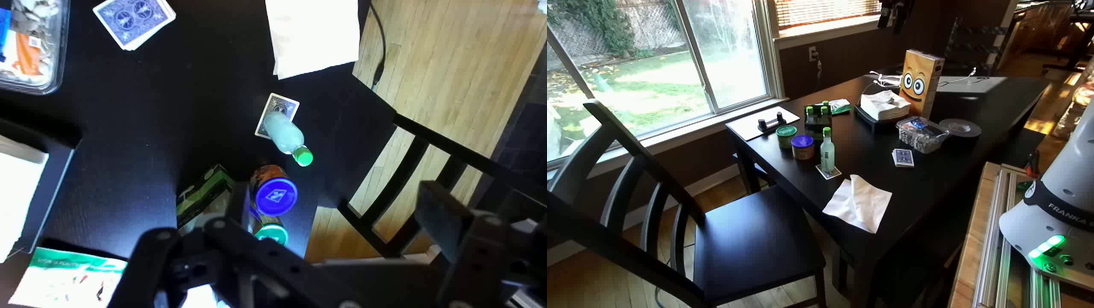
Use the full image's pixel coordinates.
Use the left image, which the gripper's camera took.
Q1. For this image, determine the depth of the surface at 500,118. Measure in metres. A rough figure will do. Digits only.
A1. 2.17

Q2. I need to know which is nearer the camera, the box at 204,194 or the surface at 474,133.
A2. box at 204,194

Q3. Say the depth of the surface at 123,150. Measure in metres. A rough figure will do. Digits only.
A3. 0.56

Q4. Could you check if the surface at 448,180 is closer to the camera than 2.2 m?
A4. Yes.

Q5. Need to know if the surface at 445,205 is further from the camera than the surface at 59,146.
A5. No.

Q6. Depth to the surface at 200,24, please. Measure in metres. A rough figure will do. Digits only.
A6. 0.51

